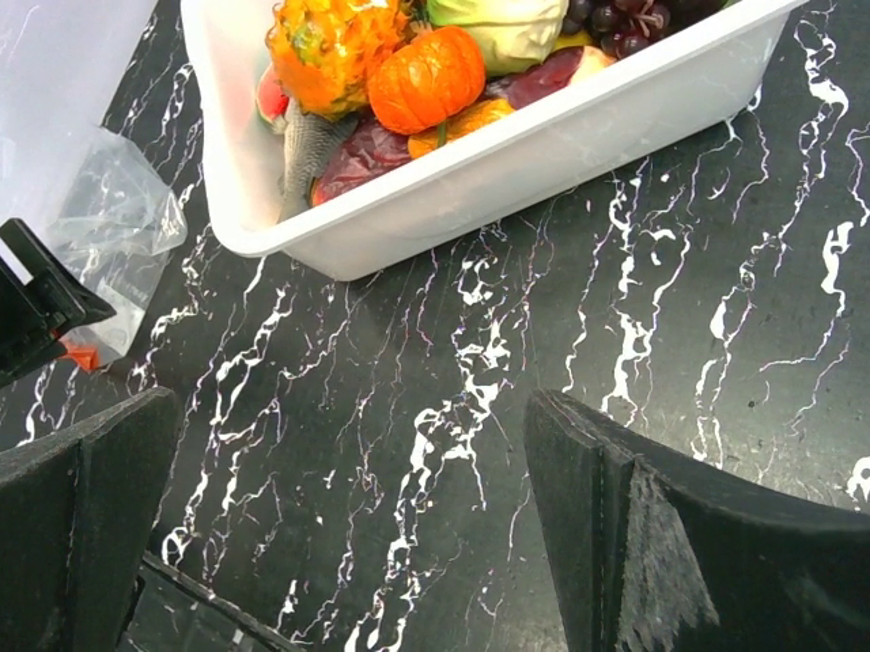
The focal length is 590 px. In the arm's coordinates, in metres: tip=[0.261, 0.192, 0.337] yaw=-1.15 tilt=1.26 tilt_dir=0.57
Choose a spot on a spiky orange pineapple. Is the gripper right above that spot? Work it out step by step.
Spiky orange pineapple: at (331, 40)
Spot straight below the gripper: (555, 492)
Error right in the picture ≈ -0.087 m
Error up in the picture ≈ 0.289 m
Picture right, in the arm's axes = (cos(yaw), sin(yaw)) = (cos(-1.15), sin(-1.15)) = (0.408, -0.913)
Picture up, in the arm's axes = (-sin(yaw), cos(yaw)) = (0.913, 0.408)
Move = error right × picture right + error up × picture up = -0.087 × (0.408, -0.913) + 0.289 × (0.913, 0.408) = (0.228, 0.197) m
Goal = tip + move = (0.261, 0.192) + (0.228, 0.197) = (0.489, 0.389) m
Length of the move = √(0.228² + 0.197²) = 0.301 m
Lined up (within 0.02 m)? 0.301 ≥ 0.02, so no
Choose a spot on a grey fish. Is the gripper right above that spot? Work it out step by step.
Grey fish: at (314, 136)
Spot straight below the gripper: (555, 492)
Error right in the picture ≈ -0.142 m
Error up in the picture ≈ 0.282 m
Picture right, in the arm's axes = (cos(yaw), sin(yaw)) = (cos(-1.15), sin(-1.15)) = (0.408, -0.913)
Picture up, in the arm's axes = (-sin(yaw), cos(yaw)) = (0.913, 0.408)
Move = error right × picture right + error up × picture up = -0.142 × (0.408, -0.913) + 0.282 × (0.913, 0.408) = (0.200, 0.245) m
Goal = tip + move = (0.261, 0.192) + (0.200, 0.245) = (0.461, 0.437) m
Length of the move = √(0.200² + 0.245²) = 0.316 m
Lined up (within 0.02 m)? 0.316 ≥ 0.02, so no
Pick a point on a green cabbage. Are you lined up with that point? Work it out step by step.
Green cabbage: at (514, 26)
Spot straight below the gripper: (555, 492)
Error right in the picture ≈ 0.030 m, ignoring height (the point only appears left of the landing spot because of the viewpoint)
Error up in the picture ≈ 0.287 m
Picture right, in the arm's axes = (cos(yaw), sin(yaw)) = (cos(-1.15), sin(-1.15)) = (0.408, -0.913)
Picture up, in the arm's axes = (-sin(yaw), cos(yaw)) = (0.913, 0.408)
Move = error right × picture right + error up × picture up = 0.030 × (0.408, -0.913) + 0.287 × (0.913, 0.408) = (0.274, 0.090) m
Goal = tip + move = (0.261, 0.192) + (0.274, 0.090) = (0.535, 0.282) m
Length of the move = √(0.274² + 0.090²) = 0.288 m
Lined up (within 0.02 m)? 0.288 ≥ 0.02, so no
